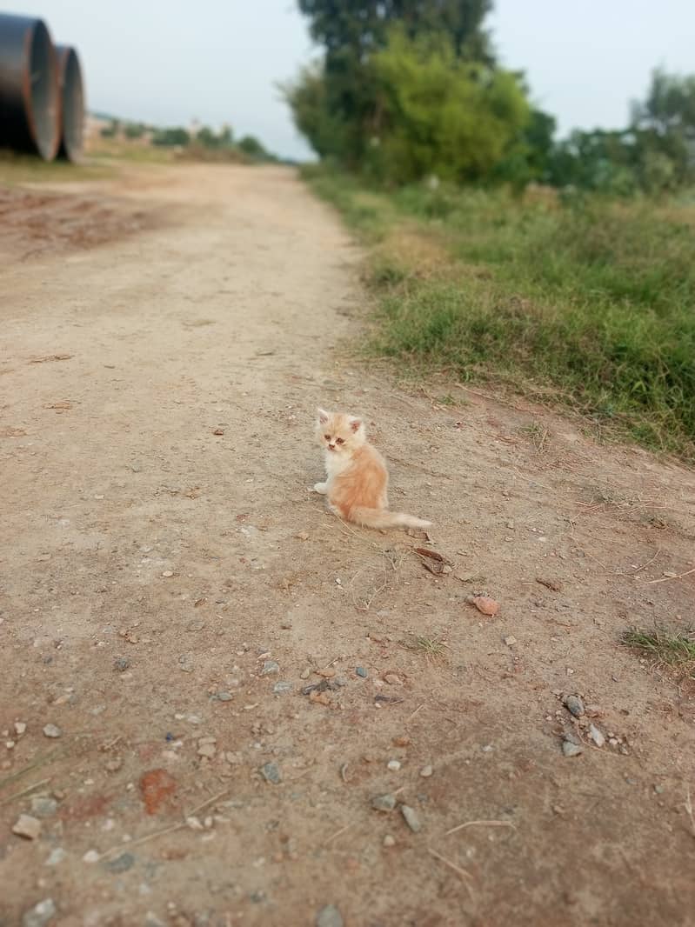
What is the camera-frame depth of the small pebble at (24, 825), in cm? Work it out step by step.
Edge pixels: (15, 822), (40, 833)
Actual size parallel to the image plane ≈ 2.4 cm
Size in pixels = sqrt((40 - 15)^2 + (833 - 822)^2) = 27 px
Focal length ≈ 700 px
Distance = focal length * actual size / size in pixels = 700 * 2.4 / 27 = 62.2 cm
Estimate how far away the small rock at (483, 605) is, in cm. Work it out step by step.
Edge pixels: (468, 598), (497, 614)
Actual size parallel to the image plane ≈ 4.8 cm
Size in pixels = sqrt((497 - 468)^2 + (614 - 598)^2) = 33 px
Distance = focal length * actual size / size in pixels = 700 * 4.8 / 33 = 101.8 cm
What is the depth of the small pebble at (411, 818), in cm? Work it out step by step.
Edge pixels: (403, 804), (417, 832)
Actual size parallel to the image plane ≈ 3.0 cm
Size in pixels = sqrt((417 - 403)^2 + (832 - 804)^2) = 31 px
Distance = focal length * actual size / size in pixels = 700 * 3.0 / 31 = 67.7 cm
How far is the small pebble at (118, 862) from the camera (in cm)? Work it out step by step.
Edge pixels: (109, 870), (134, 856)
Actual size parallel to the image plane ≈ 2.5 cm
Size in pixels = sqrt((134 - 109)^2 + (870 - 856)^2) = 29 px
Distance = focal length * actual size / size in pixels = 700 * 2.5 / 29 = 60.3 cm
